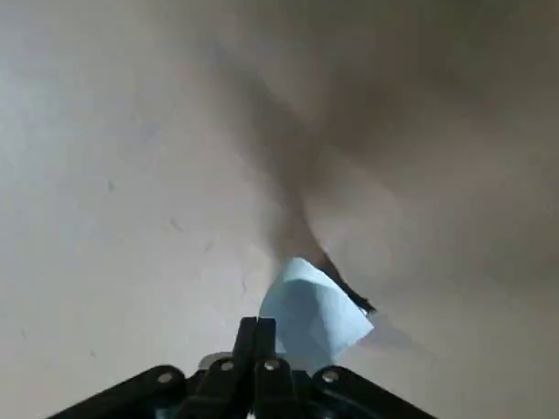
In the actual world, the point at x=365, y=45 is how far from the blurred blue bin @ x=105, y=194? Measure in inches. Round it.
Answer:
not in the image
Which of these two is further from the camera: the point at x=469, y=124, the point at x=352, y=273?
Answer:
the point at x=352, y=273
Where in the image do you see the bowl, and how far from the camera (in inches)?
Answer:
not in the image
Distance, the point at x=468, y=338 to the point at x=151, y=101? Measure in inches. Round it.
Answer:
8 inches
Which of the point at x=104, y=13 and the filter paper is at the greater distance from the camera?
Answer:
the filter paper
